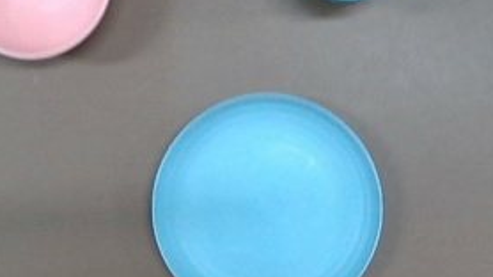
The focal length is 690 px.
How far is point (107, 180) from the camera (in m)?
0.620
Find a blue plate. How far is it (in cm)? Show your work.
Position in the image: (268, 189)
Opposite edges: (153, 209), (382, 209)
Size in the image = 382 - 153 = 229 px
Actual size ~ 20.2 cm
Distance = focal length * actual size / size in the image = 690 * 20.2 / 229 = 60.9 cm
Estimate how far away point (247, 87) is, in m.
0.607
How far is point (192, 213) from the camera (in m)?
0.616
